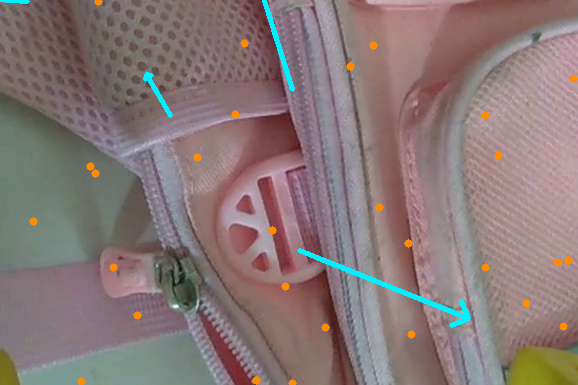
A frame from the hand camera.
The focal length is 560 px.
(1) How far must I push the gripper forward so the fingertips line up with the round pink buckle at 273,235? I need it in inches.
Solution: 2.2 inches.
